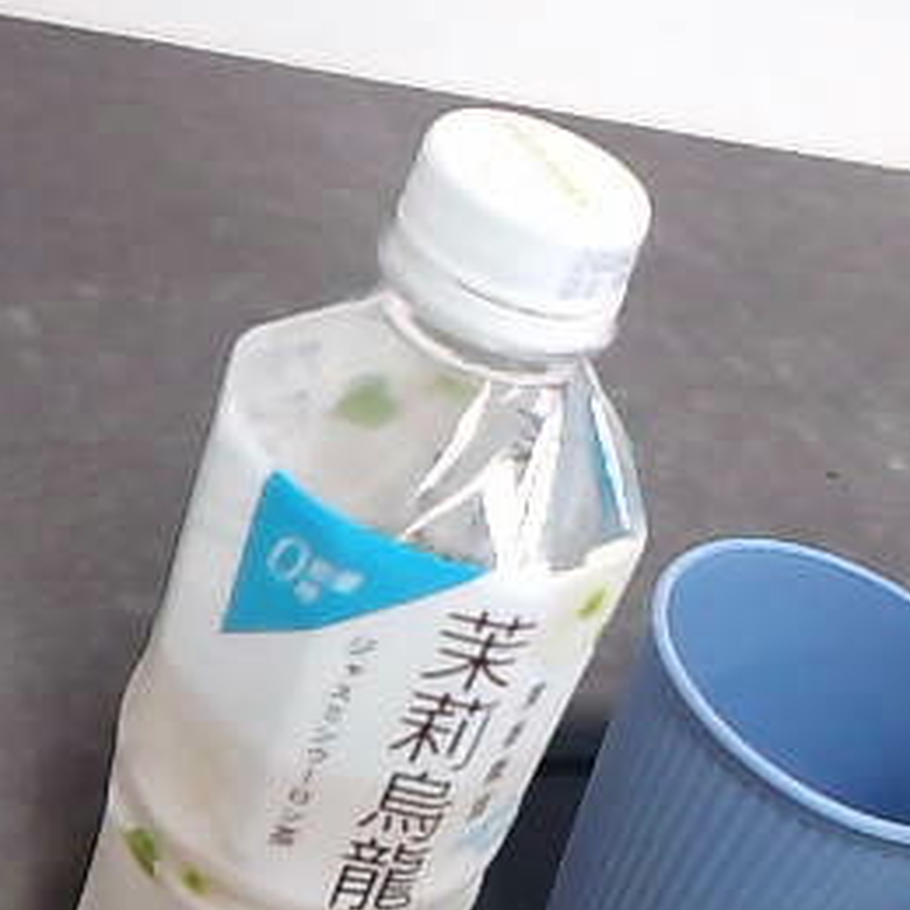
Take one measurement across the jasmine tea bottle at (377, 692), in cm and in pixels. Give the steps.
Real span ~ 5.9 cm
Edge pixels: (157, 624), (544, 745)
Span in the image = sqrt((544 - 157)**2 + (745 - 624)**2) = 405 px
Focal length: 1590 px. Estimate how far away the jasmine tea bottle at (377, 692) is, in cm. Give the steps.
Distance = focal length * real span / span in the image = 1590 * 5.9 / 405 = 23.2 cm
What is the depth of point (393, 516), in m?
0.200
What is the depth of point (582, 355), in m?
0.205
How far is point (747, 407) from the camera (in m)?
0.637
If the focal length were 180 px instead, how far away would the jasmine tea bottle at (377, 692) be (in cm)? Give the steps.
Distance = focal length * real span / span in the image = 180 * 5.9 / 405 = 2.6 cm
